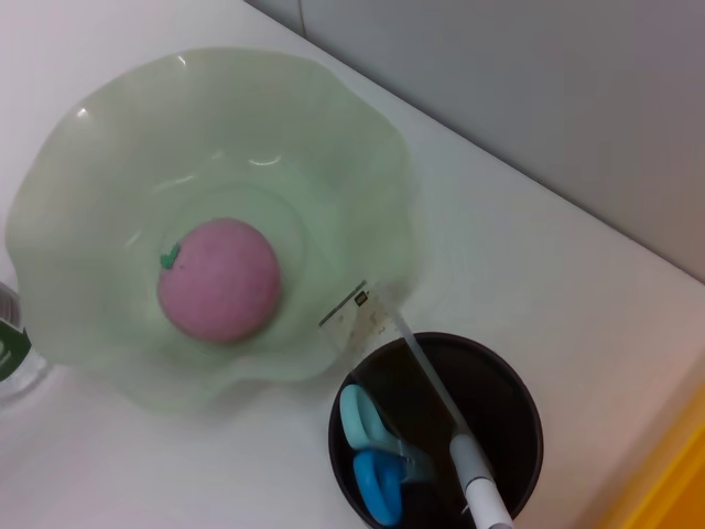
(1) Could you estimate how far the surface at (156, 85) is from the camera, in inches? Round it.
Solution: 15in
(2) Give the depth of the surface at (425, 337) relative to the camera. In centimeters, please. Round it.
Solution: 28cm
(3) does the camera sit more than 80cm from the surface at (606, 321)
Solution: no
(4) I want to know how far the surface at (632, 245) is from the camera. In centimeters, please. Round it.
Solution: 40cm
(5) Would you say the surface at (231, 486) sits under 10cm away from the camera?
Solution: no
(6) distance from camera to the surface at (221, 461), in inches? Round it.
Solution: 14in
